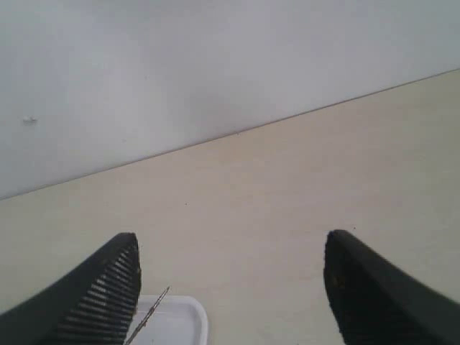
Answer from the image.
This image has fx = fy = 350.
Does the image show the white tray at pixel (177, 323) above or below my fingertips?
below
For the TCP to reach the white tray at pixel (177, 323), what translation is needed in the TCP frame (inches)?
left 2.0 in, down 7.9 in and forward 6.8 in
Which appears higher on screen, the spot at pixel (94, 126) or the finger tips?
the spot at pixel (94, 126)
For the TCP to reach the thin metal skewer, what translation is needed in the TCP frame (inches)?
left 3.5 in, down 8.4 in and forward 7.2 in
